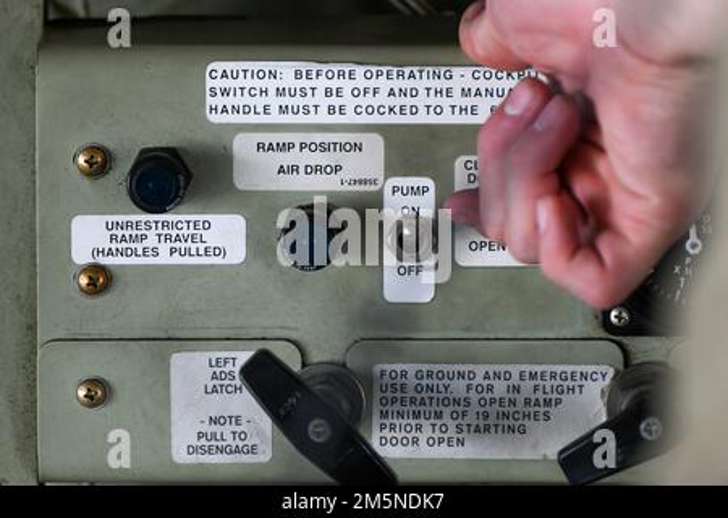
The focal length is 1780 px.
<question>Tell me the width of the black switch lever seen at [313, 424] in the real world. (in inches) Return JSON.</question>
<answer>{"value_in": 0.7}</answer>
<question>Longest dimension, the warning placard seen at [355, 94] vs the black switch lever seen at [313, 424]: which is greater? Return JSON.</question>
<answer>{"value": "warning placard"}</answer>
